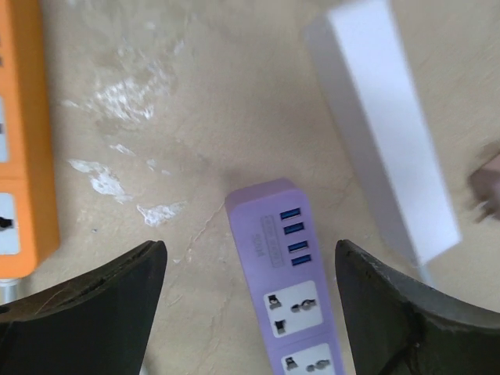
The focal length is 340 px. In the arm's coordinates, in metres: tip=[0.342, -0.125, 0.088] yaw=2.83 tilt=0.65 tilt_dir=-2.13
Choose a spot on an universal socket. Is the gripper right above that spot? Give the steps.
Universal socket: pixel (353, 37)
Spot straight below the gripper: (237, 217)
Error right in the image ≈ 0.054 m
Error up in the image ≈ 0.095 m
Image right, in the arm's axes = (cos(yaw), sin(yaw)) = (cos(2.83), sin(2.83)) = (-0.952, 0.307)
Image up, in the arm's axes = (-sin(yaw), cos(yaw)) = (-0.307, -0.952)
Move = error right · image right + error up · image up = 0.054 · (-0.952, 0.307) + 0.095 · (-0.307, -0.952) = (-0.081, -0.074) m
Goal = tip + move = (0.342, -0.125) + (-0.081, -0.074) = (0.261, -0.199) m
Length of the move = √((-0.081)² + (-0.074)²) = 0.110 m
Lined up (within 0.02 m)? 0.110 ≥ 0.02, so no
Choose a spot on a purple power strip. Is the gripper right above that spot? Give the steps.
Purple power strip: pixel (272, 226)
Spot straight below the gripper: (237, 217)
Error right in the image ≈ 0.020 m
Error up in the image ≈ -0.006 m
Image right, in the arm's axes = (cos(yaw), sin(yaw)) = (cos(2.83), sin(2.83)) = (-0.952, 0.307)
Image up, in the arm's axes = (-sin(yaw), cos(yaw)) = (-0.307, -0.952)
Move = error right · image right + error up · image up = 0.020 · (-0.952, 0.307) + (-0.006) · (-0.307, -0.952) = (-0.017, 0.012) m
Goal = tip + move = (0.342, -0.125) + (-0.017, 0.012) = (0.325, -0.113) m
Length of the move = √((-0.017)² + 0.012²) = 0.021 m
Lined up (within 0.02 m)? 0.021 ≥ 0.02, so no
